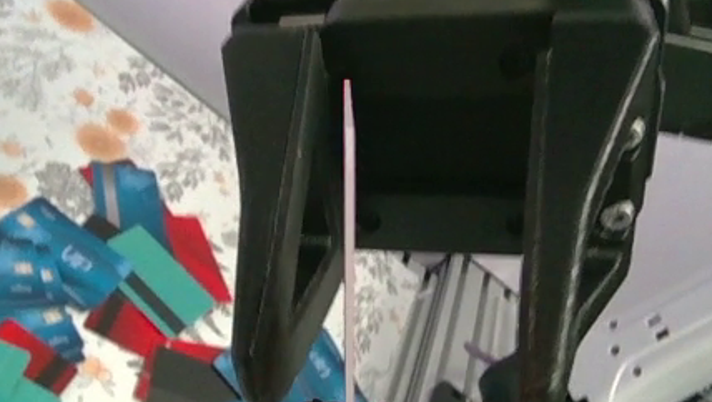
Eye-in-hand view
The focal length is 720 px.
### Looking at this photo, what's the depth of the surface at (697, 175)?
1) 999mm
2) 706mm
2)

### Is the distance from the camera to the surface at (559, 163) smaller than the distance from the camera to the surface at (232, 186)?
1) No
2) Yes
2)

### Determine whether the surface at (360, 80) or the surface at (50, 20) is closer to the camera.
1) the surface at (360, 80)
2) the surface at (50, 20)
1)

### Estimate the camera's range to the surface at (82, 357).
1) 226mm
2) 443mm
2)

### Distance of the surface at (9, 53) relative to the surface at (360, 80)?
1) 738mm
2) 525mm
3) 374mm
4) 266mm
2)

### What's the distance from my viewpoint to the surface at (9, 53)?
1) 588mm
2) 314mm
1)

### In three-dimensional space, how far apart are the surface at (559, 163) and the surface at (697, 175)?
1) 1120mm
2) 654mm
2)

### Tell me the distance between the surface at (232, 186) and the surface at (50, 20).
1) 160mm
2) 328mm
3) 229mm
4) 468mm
3)

